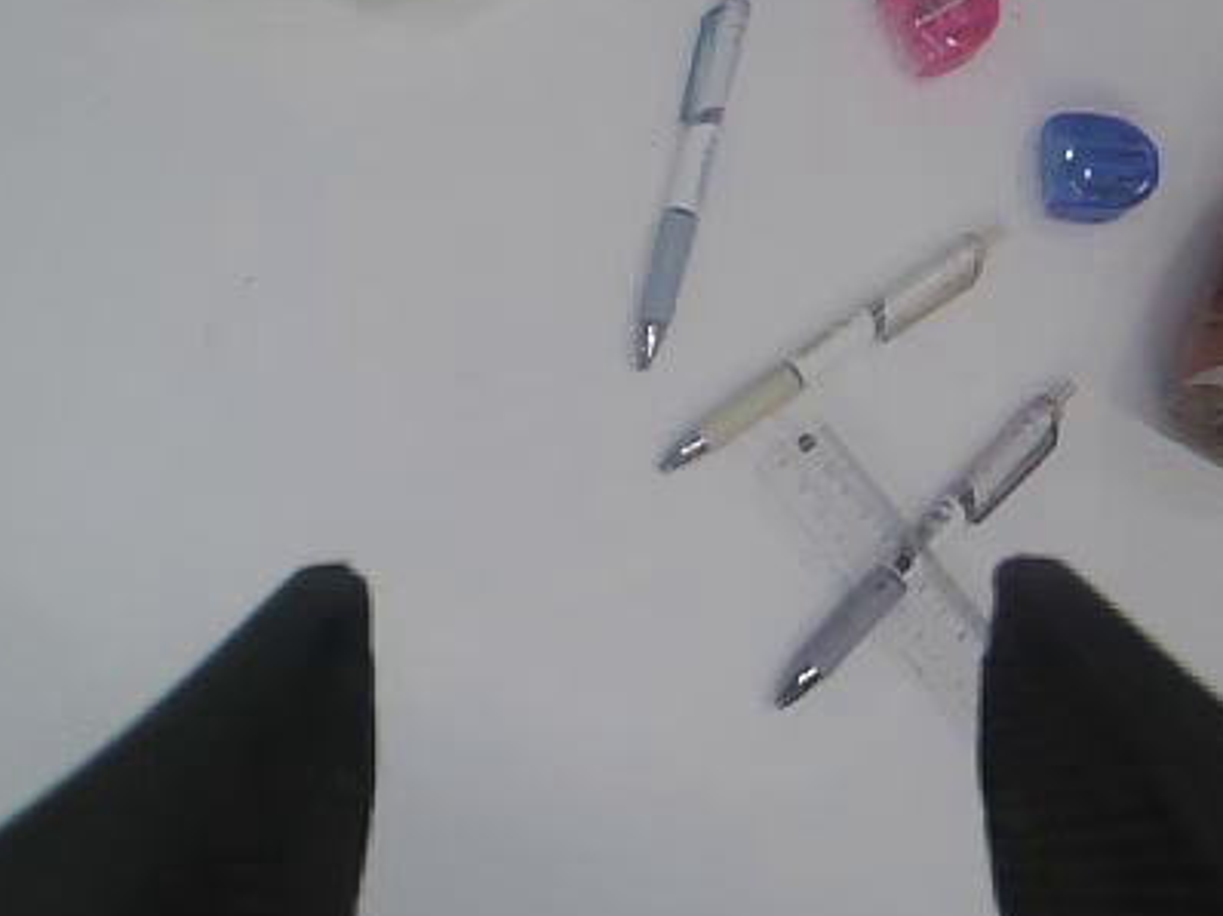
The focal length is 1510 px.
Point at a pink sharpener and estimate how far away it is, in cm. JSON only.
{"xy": [941, 7], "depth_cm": 53.5}
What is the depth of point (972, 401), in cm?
51.3
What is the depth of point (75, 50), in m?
0.50
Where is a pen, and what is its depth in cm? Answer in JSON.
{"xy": [947, 275], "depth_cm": 51.5}
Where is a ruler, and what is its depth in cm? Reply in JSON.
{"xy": [846, 521], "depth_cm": 49.3}
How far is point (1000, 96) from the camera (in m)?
0.55
